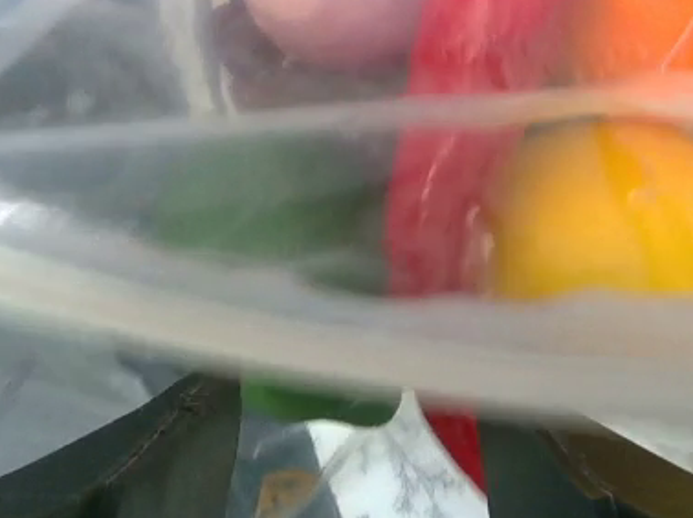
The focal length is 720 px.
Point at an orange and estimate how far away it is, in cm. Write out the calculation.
Position in the image: (622, 204)
Endpoints: (631, 122), (637, 292)
Span in the image = √((637 − 631)² + (292 − 122)²) = 170 px
Actual span ≈ 3.5 cm
Depth = focal length × actual span / span in the image = 720 × 3.5 / 170 = 14.8 cm
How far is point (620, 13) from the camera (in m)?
0.14
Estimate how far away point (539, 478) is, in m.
0.10
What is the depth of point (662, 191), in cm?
14.7
